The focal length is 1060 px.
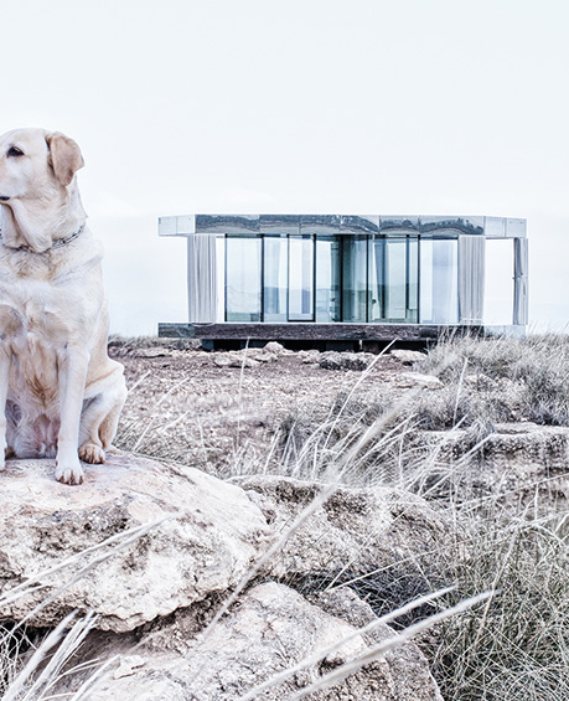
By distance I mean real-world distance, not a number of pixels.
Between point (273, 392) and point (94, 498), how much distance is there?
23.0 feet

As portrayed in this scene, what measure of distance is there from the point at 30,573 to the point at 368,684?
3.71ft

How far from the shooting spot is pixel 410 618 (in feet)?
13.1

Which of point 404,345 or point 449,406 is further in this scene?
point 404,345

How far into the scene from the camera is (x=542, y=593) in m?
4.10

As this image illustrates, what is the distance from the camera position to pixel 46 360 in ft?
11.0

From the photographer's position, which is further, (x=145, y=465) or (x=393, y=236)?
(x=393, y=236)

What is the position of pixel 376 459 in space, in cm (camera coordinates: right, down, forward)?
(51, 61, 592)

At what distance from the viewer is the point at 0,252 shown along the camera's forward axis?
11.0 feet

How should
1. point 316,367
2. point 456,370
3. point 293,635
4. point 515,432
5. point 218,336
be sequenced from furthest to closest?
1. point 218,336
2. point 316,367
3. point 456,370
4. point 515,432
5. point 293,635

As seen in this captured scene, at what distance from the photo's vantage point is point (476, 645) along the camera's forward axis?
12.7ft

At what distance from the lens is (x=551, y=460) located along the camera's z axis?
19.9 feet

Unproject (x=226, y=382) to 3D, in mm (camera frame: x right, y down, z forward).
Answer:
(-629, 350, 11392)

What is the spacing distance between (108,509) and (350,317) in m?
19.5

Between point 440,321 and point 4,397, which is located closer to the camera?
point 4,397

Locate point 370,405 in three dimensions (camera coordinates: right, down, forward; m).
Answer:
(0.61, 0.39, 7.54)

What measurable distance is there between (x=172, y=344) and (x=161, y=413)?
13231mm

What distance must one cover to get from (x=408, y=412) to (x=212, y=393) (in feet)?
12.4

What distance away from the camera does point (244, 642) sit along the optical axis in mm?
3185

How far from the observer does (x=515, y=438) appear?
6106 mm

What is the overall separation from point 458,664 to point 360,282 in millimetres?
18927

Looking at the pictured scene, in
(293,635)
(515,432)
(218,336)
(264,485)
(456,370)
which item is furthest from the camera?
(218,336)

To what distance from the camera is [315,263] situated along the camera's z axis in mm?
22581
